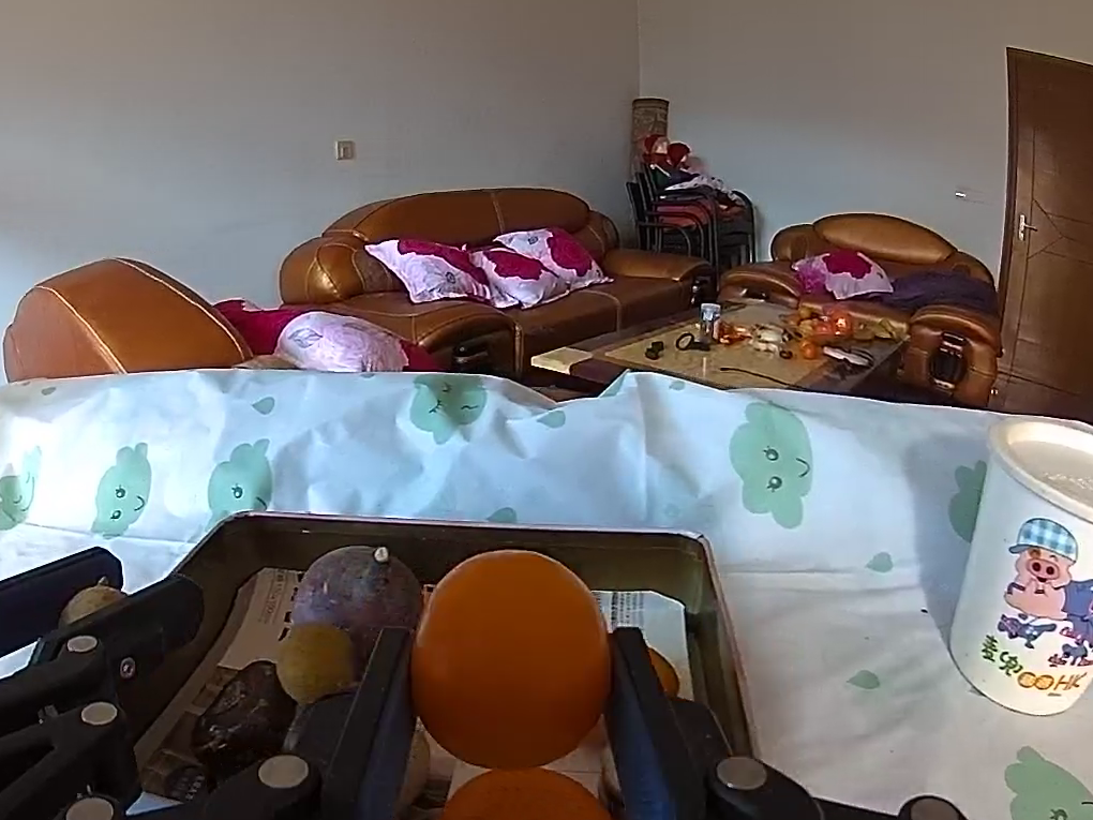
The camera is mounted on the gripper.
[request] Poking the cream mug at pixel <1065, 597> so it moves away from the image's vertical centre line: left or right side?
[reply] left
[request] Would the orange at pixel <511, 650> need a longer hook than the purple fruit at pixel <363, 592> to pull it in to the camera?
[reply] no
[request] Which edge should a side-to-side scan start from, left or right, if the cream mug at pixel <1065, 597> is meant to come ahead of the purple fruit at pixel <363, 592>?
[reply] right
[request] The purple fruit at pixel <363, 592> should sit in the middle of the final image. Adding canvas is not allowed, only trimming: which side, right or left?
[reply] right
